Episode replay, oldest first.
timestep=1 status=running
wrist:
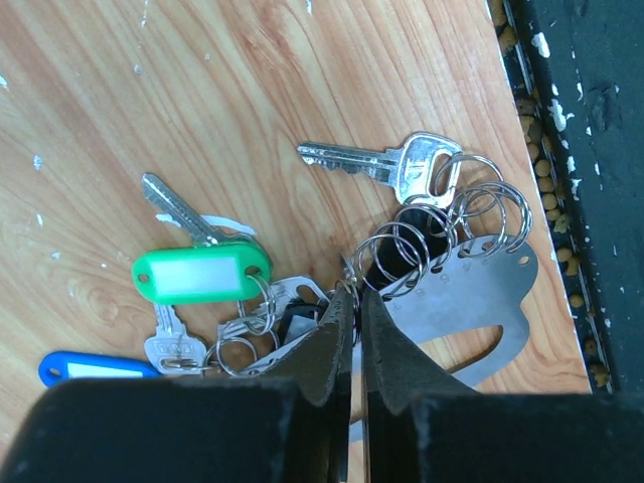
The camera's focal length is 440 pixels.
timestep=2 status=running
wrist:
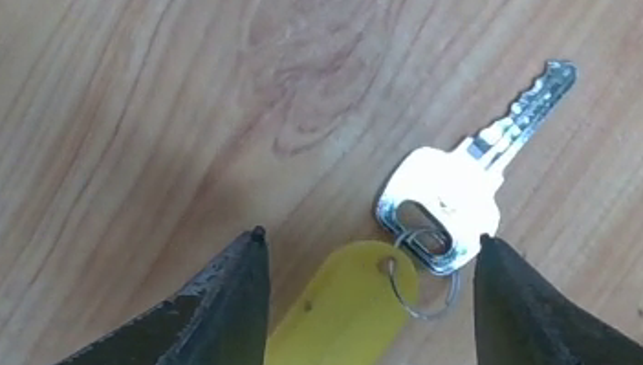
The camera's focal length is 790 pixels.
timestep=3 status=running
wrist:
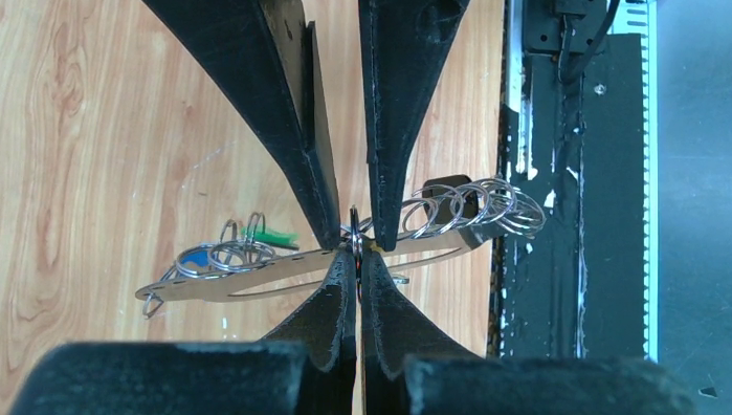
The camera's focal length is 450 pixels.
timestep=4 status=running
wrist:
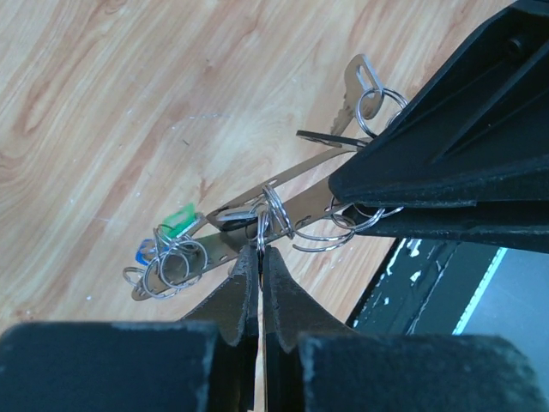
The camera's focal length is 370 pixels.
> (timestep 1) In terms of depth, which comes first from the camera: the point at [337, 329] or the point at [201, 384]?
point at [201, 384]
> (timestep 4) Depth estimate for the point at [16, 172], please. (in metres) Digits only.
0.311
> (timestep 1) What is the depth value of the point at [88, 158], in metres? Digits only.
0.147
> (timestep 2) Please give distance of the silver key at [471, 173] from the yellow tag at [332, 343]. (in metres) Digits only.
0.045
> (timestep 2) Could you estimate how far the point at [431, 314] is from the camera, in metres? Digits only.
0.169
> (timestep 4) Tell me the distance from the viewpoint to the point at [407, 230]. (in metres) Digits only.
0.129
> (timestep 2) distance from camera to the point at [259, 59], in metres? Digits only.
0.152
